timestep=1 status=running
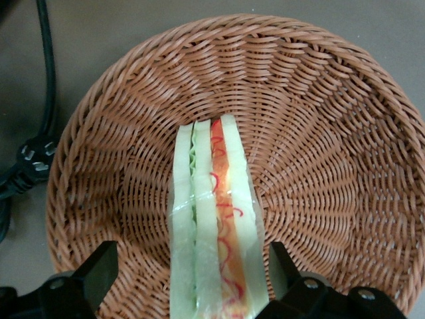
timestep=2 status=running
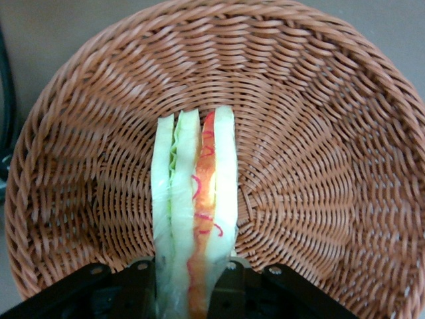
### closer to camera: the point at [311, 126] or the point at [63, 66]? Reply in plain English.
The point at [63, 66] sits closer.

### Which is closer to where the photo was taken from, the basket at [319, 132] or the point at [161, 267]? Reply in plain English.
I'd say the point at [161, 267].

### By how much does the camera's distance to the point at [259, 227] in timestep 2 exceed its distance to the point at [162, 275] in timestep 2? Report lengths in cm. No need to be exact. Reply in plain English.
Around 9 centimeters deeper.

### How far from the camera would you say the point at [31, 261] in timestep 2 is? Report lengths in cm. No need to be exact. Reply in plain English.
Its depth is about 16 centimeters.

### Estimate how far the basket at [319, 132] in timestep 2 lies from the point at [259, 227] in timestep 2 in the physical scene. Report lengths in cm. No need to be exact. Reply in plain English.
Around 9 centimeters, point to point.

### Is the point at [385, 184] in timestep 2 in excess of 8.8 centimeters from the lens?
Yes

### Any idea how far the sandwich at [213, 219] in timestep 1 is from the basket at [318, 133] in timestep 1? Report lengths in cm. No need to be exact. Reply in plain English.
Just about 14 centimeters.

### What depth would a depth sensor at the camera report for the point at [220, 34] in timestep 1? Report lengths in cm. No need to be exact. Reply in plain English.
Close to 18 centimeters.

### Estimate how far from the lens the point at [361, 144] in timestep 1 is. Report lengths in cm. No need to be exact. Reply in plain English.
Approximately 22 centimeters.

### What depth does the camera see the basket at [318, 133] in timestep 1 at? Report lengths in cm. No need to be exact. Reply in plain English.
23 centimeters.

